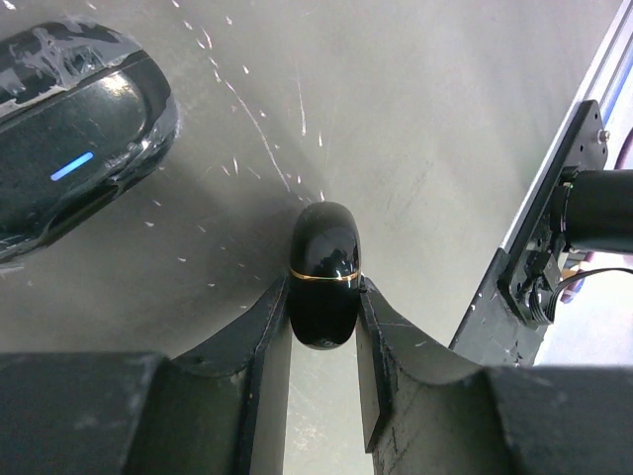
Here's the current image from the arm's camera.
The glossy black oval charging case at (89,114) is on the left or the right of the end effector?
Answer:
Left
